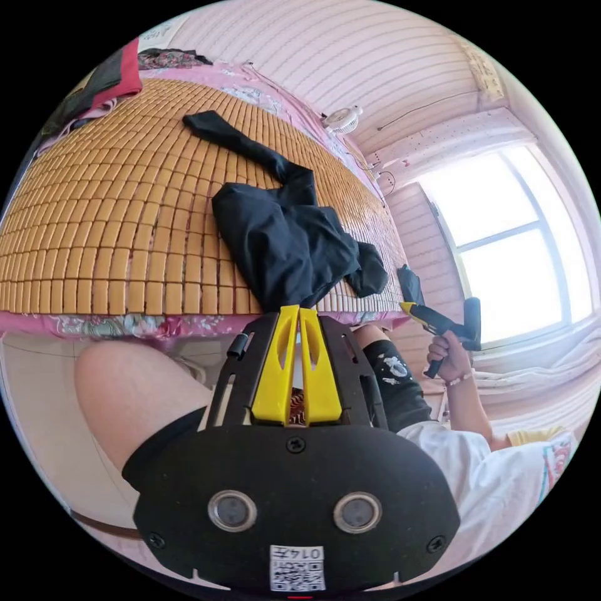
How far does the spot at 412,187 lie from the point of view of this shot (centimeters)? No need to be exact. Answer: 142 cm
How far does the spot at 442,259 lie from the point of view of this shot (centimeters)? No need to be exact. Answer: 139 cm
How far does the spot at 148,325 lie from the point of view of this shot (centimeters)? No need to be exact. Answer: 18 cm
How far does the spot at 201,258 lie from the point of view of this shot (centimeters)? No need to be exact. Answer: 23 cm
